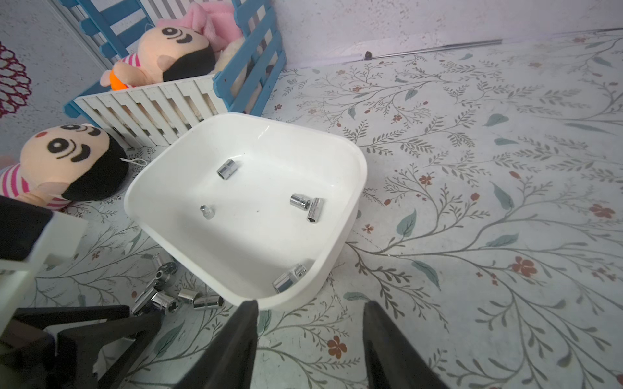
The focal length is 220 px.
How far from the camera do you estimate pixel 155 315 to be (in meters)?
0.209

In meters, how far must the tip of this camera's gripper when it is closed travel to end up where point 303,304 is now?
0.105

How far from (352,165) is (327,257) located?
0.097 m

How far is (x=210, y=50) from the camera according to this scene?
0.376 meters

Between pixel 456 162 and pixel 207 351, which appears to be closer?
pixel 207 351

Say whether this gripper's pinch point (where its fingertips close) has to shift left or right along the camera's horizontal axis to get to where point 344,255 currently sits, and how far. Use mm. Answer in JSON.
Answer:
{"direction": "right", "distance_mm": 36}

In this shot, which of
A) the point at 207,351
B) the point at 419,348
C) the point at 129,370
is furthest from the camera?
the point at 129,370

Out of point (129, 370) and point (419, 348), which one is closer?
point (419, 348)

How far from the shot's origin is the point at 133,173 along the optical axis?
39.0 cm

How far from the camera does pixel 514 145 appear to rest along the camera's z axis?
0.251 metres

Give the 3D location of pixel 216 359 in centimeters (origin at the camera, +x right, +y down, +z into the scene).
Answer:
(-2.6, 4.6, 6.3)

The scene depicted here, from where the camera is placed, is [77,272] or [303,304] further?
[77,272]

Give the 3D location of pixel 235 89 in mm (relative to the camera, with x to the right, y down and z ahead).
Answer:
(-112, -145, 337)

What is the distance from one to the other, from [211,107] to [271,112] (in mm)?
110

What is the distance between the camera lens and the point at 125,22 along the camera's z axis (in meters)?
0.470

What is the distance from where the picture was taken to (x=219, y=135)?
315mm

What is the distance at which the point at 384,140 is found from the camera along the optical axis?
11.81 inches

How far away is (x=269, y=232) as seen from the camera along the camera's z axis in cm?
24.8

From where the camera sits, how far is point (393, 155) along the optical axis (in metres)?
0.280

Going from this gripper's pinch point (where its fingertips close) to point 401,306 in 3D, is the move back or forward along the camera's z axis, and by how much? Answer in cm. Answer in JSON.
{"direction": "forward", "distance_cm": 8.6}

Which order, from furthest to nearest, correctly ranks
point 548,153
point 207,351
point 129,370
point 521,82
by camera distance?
point 521,82 → point 548,153 → point 129,370 → point 207,351

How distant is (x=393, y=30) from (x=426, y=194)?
395 millimetres

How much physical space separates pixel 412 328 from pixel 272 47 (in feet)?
1.663

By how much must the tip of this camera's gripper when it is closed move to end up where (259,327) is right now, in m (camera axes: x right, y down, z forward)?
(-0.045, 0.063, 0.100)

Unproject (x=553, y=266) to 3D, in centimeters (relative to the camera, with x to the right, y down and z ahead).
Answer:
(19.8, 5.7, 17.5)

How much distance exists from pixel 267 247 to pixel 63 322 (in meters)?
0.159

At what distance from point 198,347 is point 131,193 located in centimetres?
17.1
